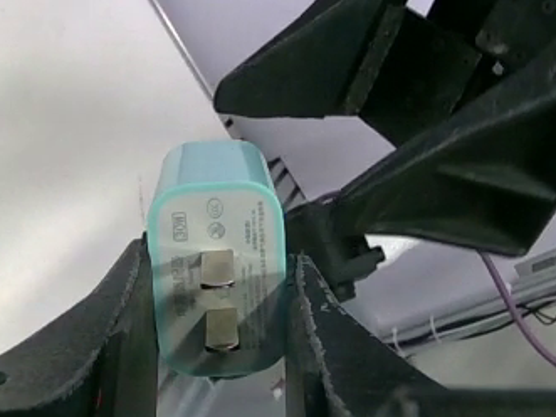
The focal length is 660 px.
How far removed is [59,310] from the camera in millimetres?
447

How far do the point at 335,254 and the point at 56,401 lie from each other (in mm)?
481

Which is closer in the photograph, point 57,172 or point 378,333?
point 57,172

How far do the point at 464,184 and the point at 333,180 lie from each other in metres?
0.67

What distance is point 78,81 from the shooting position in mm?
568

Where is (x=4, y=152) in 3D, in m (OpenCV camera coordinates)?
(-0.195, -0.040, 0.459)

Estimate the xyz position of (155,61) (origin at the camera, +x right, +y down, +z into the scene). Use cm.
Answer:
(-13.3, -15.9, 70.4)

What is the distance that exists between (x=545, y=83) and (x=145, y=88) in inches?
20.76

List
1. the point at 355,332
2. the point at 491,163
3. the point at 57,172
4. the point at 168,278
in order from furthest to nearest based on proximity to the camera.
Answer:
1. the point at 57,172
2. the point at 491,163
3. the point at 168,278
4. the point at 355,332

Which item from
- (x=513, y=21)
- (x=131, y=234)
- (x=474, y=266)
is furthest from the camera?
(x=474, y=266)

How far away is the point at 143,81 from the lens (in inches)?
26.20

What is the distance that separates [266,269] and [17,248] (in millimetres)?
351

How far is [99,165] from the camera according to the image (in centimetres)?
54.8

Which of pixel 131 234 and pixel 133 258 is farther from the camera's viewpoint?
pixel 131 234

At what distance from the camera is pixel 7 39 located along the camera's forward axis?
0.51 metres

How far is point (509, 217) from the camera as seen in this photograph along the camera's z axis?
214 mm

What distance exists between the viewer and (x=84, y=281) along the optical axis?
0.48 metres

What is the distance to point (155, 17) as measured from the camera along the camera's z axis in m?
0.75

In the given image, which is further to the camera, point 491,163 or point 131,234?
point 131,234

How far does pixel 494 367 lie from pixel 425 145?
866 millimetres

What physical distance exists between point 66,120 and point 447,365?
691mm

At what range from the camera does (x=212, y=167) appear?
138 mm

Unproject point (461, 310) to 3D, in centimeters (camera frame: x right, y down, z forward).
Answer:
(24.0, 13.3, 87.5)
